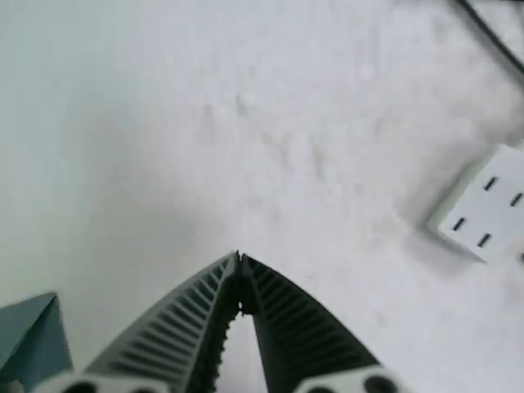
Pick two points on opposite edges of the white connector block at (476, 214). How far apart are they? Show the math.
Physical span ≈ 4.5 cm
Edges: (476, 161), (476, 255)
Span in pixels = 255 - 161 = 94 px
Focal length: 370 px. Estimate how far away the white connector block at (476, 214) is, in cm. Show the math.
Depth = focal length * physical span / span in pixels = 370 * 4.5 / 94 = 17.7 cm
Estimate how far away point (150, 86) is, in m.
0.230
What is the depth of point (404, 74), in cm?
19.2
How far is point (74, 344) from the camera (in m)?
0.233
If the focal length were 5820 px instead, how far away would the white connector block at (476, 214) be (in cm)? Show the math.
Depth = focal length * physical span / span in pixels = 5820 * 4.5 / 94 = 278.6 cm
